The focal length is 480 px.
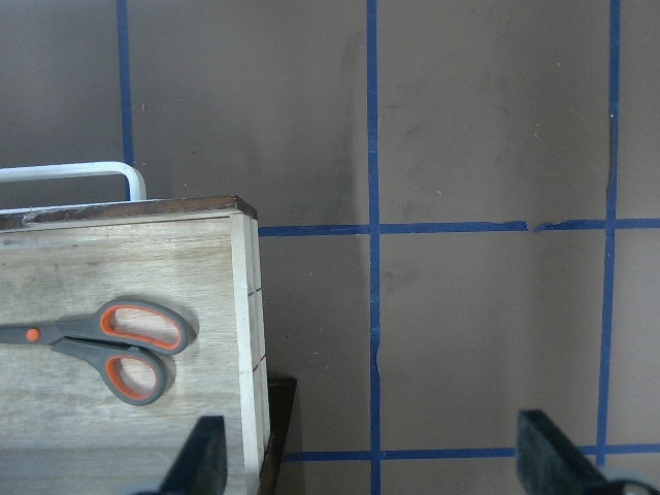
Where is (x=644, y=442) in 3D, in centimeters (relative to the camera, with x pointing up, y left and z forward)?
(-20.4, -33.0, 50.2)

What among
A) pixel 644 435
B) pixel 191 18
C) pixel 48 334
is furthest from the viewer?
pixel 644 435

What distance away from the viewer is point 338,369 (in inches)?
19.50

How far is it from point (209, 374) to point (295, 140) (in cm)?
23.6

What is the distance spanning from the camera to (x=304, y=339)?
493 mm

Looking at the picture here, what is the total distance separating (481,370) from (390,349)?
9.7 cm

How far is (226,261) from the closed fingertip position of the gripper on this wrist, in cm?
23.5

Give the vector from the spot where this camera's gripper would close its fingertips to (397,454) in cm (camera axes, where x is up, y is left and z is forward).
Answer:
(-15.8, -5.7, 34.4)

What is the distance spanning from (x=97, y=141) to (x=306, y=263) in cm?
24.0

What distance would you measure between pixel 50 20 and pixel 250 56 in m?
0.20

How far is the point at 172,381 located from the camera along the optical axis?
1.217ft

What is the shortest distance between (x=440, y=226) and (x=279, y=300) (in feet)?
0.59

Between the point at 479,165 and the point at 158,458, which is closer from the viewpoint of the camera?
the point at 158,458

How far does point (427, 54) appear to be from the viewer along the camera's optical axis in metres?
0.47

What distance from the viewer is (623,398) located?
49.8 cm

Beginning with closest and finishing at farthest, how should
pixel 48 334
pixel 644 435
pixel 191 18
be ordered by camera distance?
pixel 48 334 < pixel 191 18 < pixel 644 435

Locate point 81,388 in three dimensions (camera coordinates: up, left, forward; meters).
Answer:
(-0.108, 0.194, 0.371)

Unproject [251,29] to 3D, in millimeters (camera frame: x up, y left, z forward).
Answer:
(213, 78, 463)

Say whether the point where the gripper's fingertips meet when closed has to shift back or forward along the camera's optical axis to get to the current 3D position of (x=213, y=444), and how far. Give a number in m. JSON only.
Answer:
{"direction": "back", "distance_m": 0.028}

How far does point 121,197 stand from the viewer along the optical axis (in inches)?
18.89

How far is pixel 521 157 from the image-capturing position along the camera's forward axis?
18.67 inches

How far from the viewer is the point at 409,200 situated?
47.9 centimetres

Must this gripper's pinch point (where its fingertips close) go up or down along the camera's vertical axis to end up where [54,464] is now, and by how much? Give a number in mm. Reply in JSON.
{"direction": "down", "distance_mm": 110}

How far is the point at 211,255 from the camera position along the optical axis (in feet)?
1.21

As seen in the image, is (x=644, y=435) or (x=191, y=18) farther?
(x=644, y=435)

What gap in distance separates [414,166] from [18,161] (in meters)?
0.40

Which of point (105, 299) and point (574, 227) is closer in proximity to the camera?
point (105, 299)
